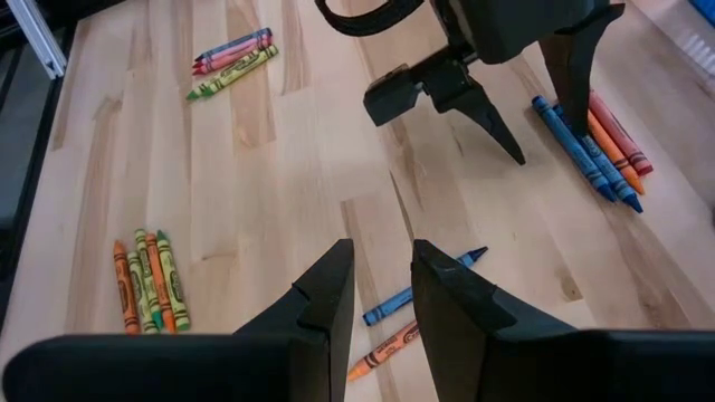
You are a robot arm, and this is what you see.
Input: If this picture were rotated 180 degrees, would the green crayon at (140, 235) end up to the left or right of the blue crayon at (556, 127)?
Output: Right
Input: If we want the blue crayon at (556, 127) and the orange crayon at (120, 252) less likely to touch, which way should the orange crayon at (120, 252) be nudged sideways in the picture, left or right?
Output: Left
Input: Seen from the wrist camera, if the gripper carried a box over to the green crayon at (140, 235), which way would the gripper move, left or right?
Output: Left
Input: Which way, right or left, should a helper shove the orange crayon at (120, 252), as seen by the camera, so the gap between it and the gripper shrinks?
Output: Right
